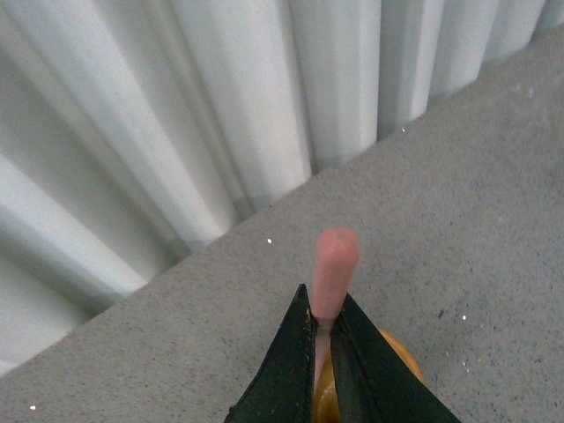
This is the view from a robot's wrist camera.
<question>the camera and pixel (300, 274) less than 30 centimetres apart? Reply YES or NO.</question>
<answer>NO</answer>
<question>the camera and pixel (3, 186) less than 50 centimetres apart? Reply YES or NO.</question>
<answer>YES</answer>
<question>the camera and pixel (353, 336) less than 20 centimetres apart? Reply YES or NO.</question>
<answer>YES</answer>
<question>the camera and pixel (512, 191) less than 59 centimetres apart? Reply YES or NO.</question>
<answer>YES</answer>
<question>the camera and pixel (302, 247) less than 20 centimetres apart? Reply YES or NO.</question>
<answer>NO</answer>
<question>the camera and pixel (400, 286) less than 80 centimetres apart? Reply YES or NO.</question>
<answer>YES</answer>
